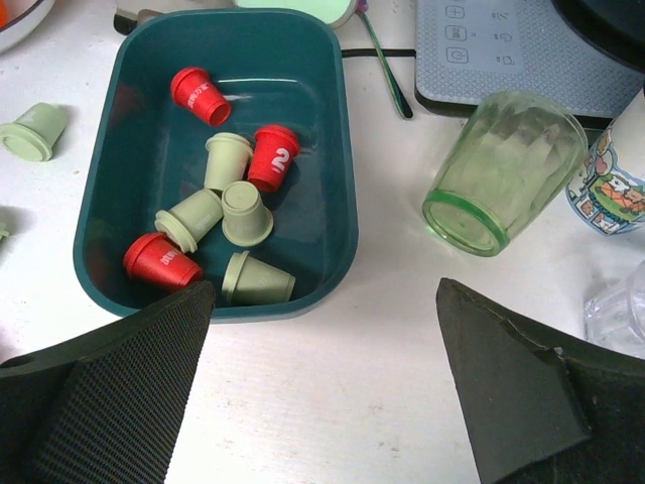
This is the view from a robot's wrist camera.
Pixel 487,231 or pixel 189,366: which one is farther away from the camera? Pixel 487,231
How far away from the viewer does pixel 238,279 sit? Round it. Roughly 25 cm
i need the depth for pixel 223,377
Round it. Roughly 26 cm
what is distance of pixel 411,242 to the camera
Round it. Roughly 30 cm
